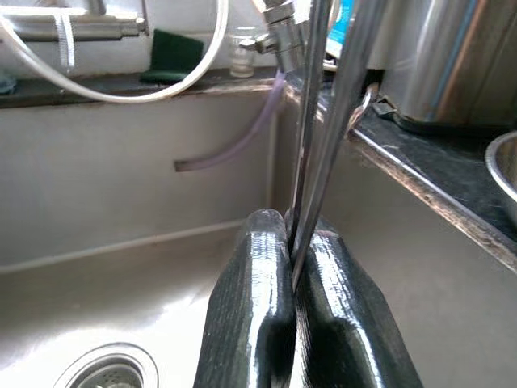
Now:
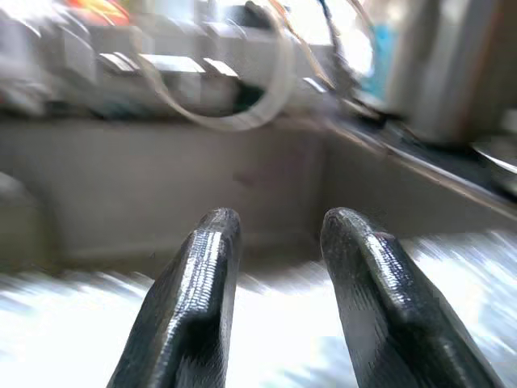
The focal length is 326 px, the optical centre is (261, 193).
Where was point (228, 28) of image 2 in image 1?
out of view
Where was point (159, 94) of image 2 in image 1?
[25, 61]
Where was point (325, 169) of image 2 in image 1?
[283, 147]
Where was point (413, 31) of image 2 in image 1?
out of view
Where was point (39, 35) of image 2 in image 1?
out of view
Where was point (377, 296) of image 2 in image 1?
on the gripper
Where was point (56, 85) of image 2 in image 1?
out of view
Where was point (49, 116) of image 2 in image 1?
out of view
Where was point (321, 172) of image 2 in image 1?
[279, 150]
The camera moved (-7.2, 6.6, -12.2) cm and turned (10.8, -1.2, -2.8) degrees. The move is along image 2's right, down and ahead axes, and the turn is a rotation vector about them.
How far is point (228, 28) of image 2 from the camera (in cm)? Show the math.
Same point in image 1: out of view, so can't triangulate
Depth: about 49.1 cm
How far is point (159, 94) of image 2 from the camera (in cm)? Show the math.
Same point in image 1: (25, 61)
Lens distortion: small
Corrected for the turn = (25, 61) rotated by (-10.8, 1.2, 2.8) degrees = (53, 119)
Disparity in x = 53 - 159 = -106 px
Pixels from centre = 53 - 261 = -208 px
Depth = (focal length * move right - pixels from centre * move ahead) / disparity = (326 * (-7.2) - (-208) * (-12.2)) / (-106) = (-2347.2 - 2537.6) / (-106) = -4884.8 / (-106) = 46.1 cm
